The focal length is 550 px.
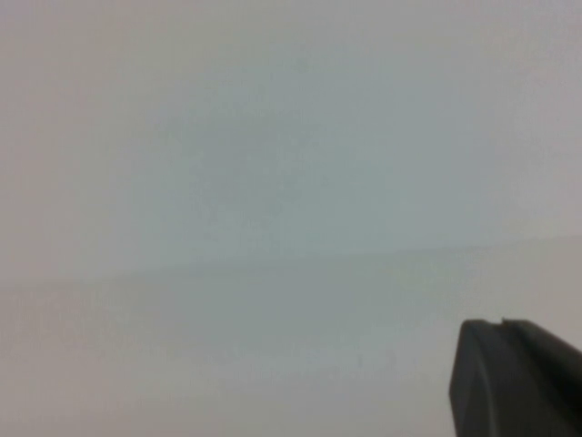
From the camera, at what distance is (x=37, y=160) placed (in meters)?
0.41

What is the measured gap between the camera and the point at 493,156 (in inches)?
17.79

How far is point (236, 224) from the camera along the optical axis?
1.472 feet

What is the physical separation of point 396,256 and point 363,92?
143mm

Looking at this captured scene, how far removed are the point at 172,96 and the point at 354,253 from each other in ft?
0.64

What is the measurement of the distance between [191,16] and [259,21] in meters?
0.05

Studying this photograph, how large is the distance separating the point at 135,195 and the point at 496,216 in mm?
300

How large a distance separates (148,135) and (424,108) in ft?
0.69

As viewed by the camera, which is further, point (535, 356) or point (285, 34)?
point (285, 34)

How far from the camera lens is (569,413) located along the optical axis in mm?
82

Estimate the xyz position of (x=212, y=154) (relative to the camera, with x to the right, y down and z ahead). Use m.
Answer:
(-0.062, -0.053, 0.424)

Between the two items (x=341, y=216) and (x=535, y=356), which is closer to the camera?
(x=535, y=356)

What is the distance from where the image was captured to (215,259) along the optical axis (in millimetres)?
457

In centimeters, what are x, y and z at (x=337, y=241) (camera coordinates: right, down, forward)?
(3.8, 1.5, 46.4)

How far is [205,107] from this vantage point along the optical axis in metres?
0.41

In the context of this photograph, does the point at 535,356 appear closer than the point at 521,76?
Yes

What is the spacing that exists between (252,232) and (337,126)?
110mm

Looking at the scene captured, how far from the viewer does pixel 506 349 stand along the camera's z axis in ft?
0.33

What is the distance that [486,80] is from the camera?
0.42 meters

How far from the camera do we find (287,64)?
403mm

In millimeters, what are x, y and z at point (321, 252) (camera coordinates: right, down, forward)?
(24, 24, 465)
